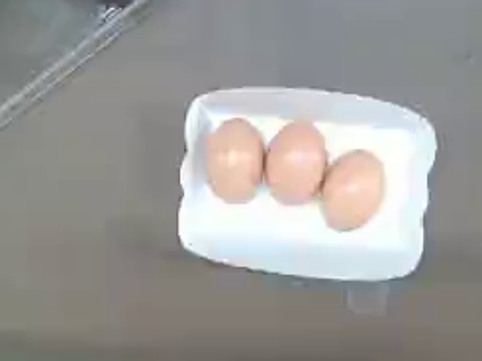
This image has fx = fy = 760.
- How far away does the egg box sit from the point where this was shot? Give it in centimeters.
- 54.3 cm
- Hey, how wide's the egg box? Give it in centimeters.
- 17.2 cm
